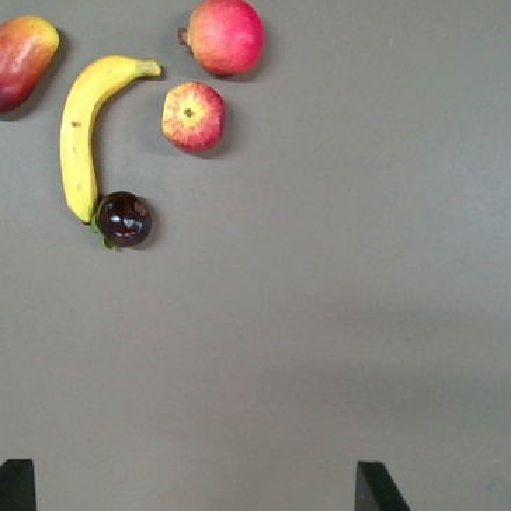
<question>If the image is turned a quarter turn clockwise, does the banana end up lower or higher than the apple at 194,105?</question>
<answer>higher</answer>
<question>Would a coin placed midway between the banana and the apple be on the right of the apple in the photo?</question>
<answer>no</answer>
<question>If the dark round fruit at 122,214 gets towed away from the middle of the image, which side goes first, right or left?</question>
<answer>left</answer>
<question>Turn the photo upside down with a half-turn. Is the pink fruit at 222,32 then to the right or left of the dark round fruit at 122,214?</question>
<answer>left</answer>
